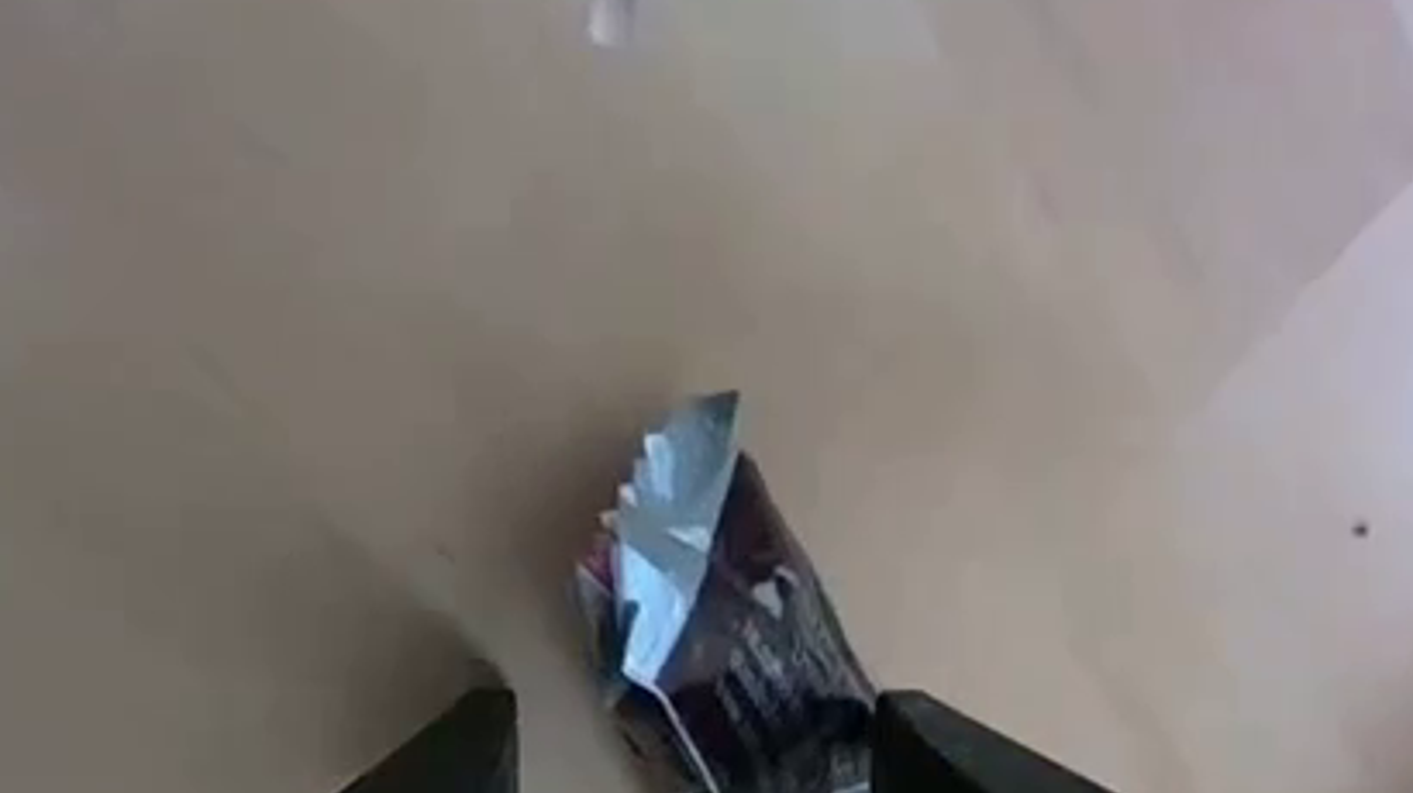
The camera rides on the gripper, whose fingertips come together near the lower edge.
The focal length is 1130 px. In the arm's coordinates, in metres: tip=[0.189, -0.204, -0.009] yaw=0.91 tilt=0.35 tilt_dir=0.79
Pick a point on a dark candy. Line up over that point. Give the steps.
Dark candy: pixel (742, 777)
Going straight down, the gripper lands at: (723, 751)
Error right in the picture ≈ -0.002 m
Error up in the picture ≈ 0.002 m
Picture right, in the arm's axes = (cos(yaw), sin(yaw)) = (cos(0.91), sin(0.91)) = (0.614, 0.790)
Picture up, in the arm's axes = (-sin(yaw), cos(yaw)) = (-0.790, 0.614)
Move = error right × picture right + error up × picture up = -0.002 × (0.614, 0.790) + 0.002 × (-0.790, 0.614) = (-0.003, 0.000) m
Goal = tip + move = (0.189, -0.204) + (-0.003, 0.000) = (0.186, -0.204) m
Length of the move = √((-0.003)² + 0.000²) = 0.003 m
Lined up before moving (within 0.02 m)? 0.003 < 0.02, so yes
